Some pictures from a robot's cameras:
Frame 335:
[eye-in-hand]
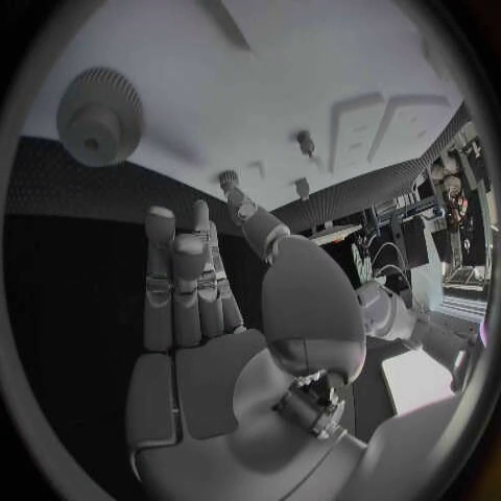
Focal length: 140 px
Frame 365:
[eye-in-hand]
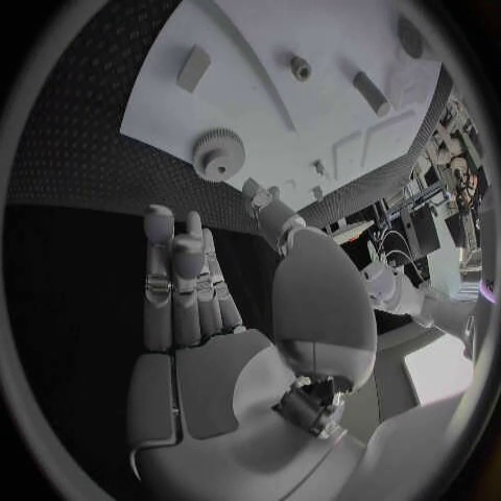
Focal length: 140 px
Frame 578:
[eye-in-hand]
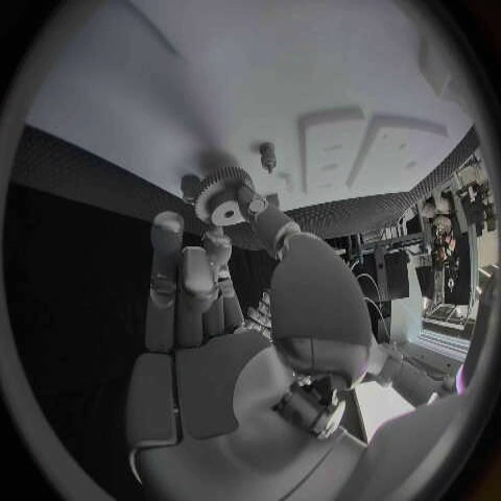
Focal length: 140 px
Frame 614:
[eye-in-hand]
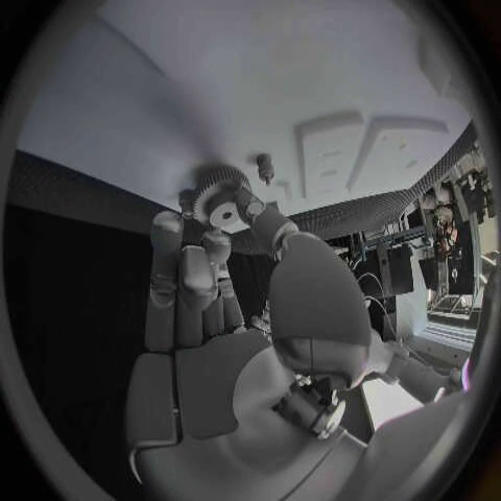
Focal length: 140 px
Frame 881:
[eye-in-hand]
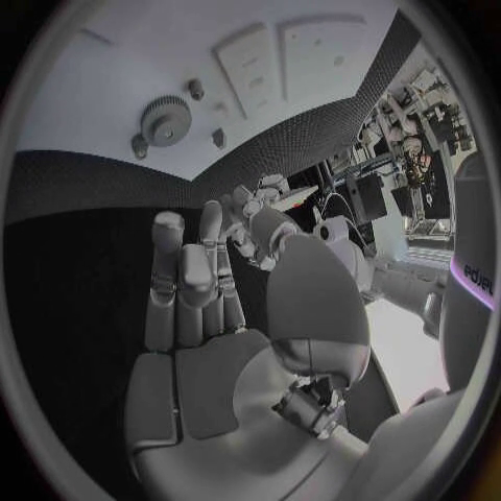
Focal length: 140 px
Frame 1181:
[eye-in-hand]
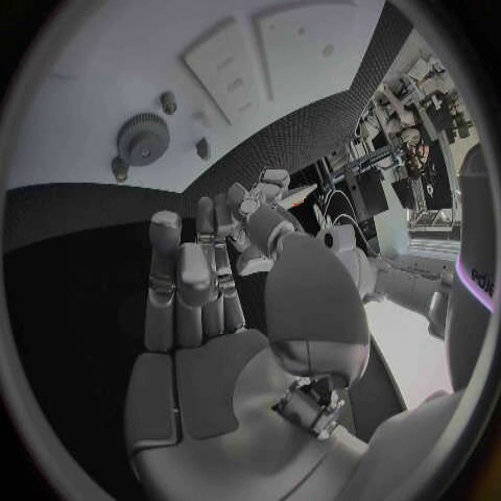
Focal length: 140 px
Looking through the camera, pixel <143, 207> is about 25.0 centimetres away.
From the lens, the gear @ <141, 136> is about 10.1 centimetres away.
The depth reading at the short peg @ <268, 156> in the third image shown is 10.8 centimetres.
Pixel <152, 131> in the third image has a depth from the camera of 7.7 centimetres.
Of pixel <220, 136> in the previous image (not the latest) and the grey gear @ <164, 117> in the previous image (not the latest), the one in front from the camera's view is the grey gear @ <164, 117> in the previous image (not the latest).
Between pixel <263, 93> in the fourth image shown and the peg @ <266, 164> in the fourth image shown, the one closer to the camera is pixel <263, 93> in the fourth image shown.
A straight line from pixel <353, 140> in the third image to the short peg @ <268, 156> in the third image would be 7.9 centimetres long.
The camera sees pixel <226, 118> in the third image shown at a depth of 8.3 centimetres.
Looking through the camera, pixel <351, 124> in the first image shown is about 9.0 centimetres away.
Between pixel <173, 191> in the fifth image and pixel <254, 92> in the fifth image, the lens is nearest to pixel <254, 92> in the fifth image.
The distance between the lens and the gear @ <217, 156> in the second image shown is 13.0 centimetres.
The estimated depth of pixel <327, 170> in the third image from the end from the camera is 12.2 centimetres.
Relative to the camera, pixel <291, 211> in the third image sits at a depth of 27.3 centimetres.
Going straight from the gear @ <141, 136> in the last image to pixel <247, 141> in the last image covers 19.3 centimetres.
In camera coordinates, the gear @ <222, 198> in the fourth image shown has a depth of 11.7 centimetres.
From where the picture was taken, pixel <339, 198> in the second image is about 37.4 centimetres away.
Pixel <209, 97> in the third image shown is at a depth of 6.7 centimetres.
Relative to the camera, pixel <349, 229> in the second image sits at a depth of 114.3 centimetres.
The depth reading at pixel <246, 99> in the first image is 7.5 centimetres.
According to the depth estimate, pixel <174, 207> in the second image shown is 21.4 centimetres from the camera.
